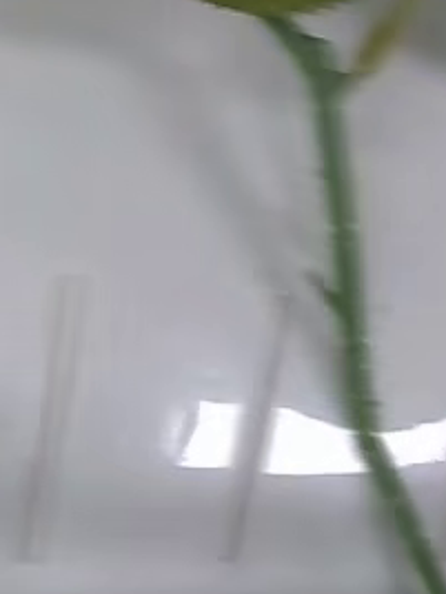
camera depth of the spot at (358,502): 23.3 cm.
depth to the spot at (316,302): 20.7 cm.
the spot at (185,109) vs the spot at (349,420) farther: The spot at (349,420).
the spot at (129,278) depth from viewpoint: 19.6 cm.
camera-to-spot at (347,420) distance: 22.2 cm.
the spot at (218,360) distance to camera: 20.9 cm.
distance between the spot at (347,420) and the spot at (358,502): 2.4 cm.
